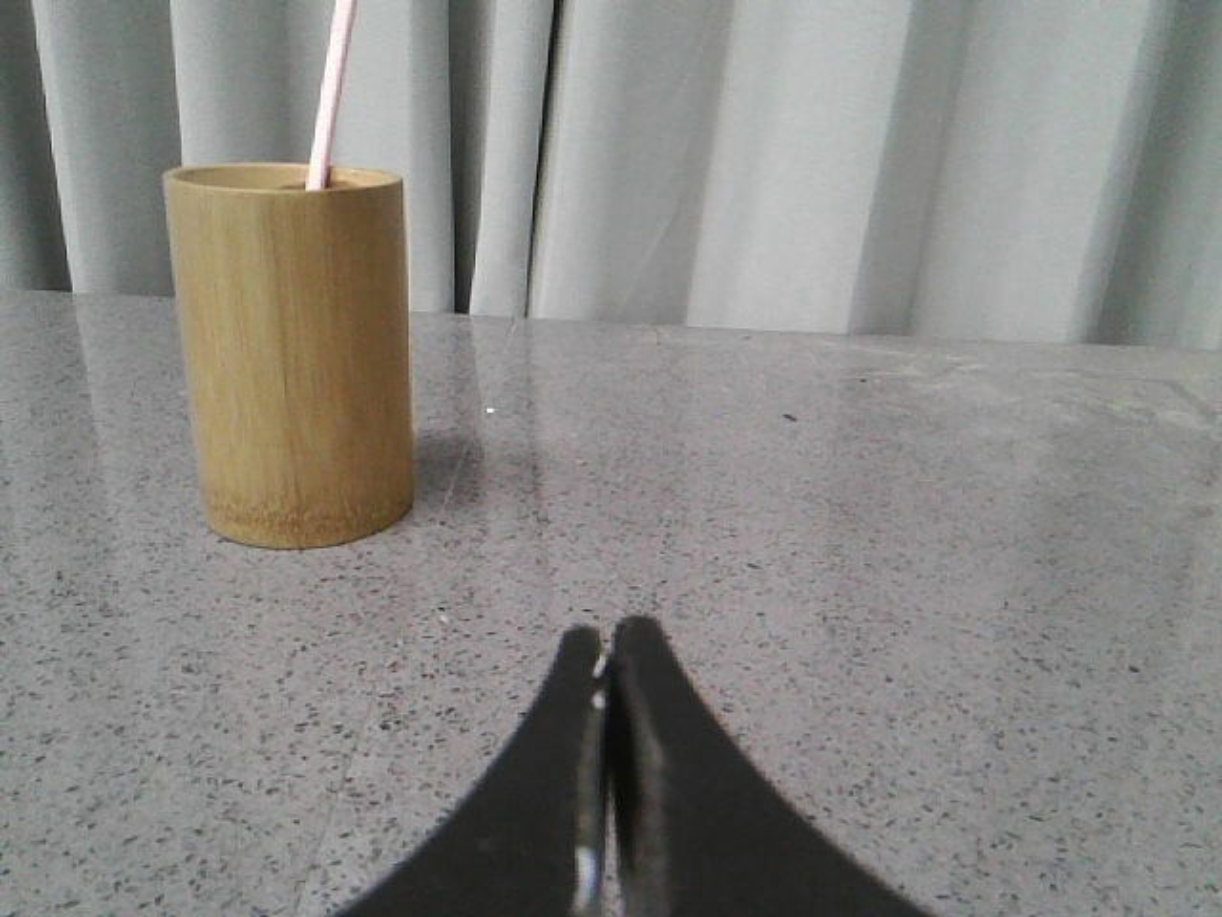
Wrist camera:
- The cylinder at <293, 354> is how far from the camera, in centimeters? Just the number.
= 31.7
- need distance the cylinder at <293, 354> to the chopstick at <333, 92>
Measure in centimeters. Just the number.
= 10.4
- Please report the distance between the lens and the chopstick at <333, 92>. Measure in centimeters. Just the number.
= 34.8
